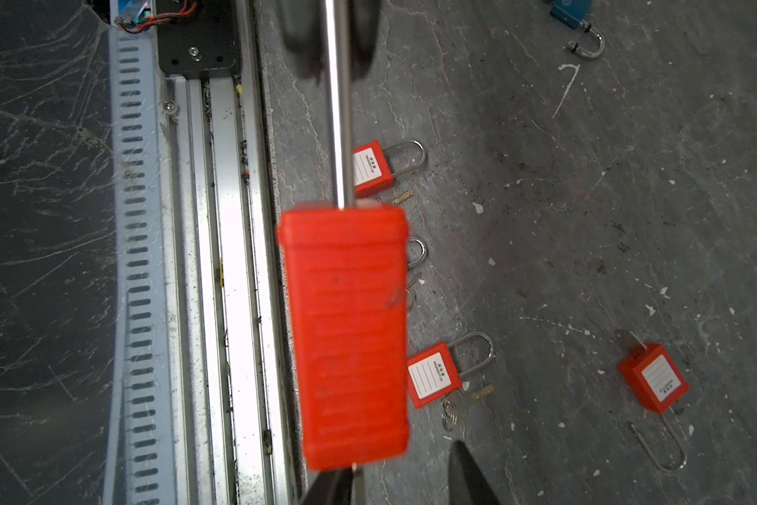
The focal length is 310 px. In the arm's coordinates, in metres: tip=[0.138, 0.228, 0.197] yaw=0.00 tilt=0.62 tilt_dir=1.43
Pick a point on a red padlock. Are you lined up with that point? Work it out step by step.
Red padlock: pixel (347, 335)
Spot straight below the gripper: (377, 370)
Offset right in the image: about -0.013 m
Offset up in the image: about 0.035 m
Image right, in the arm's axes = (cos(yaw), sin(yaw)) = (cos(0.00), sin(0.00)) = (1.000, 0.000)
Image up, in the arm's axes = (-sin(yaw), cos(yaw)) = (0.000, 1.000)
Move = offset right * image right + offset up * image up = -0.013 * (1.000, 0.000) + 0.035 * (0.000, 1.000) = (-0.013, 0.035) m
Target = tip + move = (0.138, 0.228) + (-0.013, 0.035) = (0.125, 0.263) m
Length of the move = sqrt((-0.013)^2 + 0.035^2) = 0.037 m
Lined up (within 0.02 m)? 0.037 >= 0.02, so no
